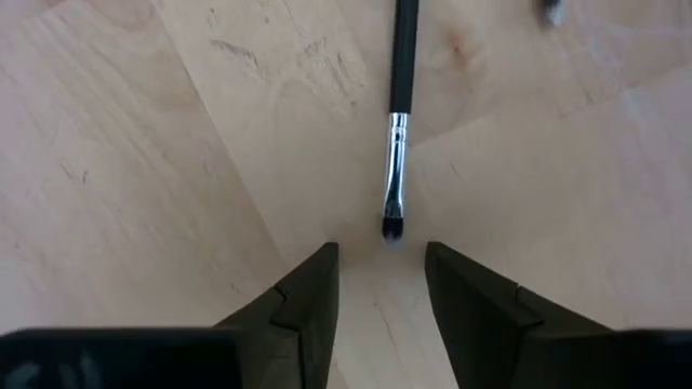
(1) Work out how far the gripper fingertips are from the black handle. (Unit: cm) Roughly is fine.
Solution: 5 centimeters
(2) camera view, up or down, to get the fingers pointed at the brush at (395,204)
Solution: Up
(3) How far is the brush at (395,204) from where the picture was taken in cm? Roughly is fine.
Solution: 10 centimeters
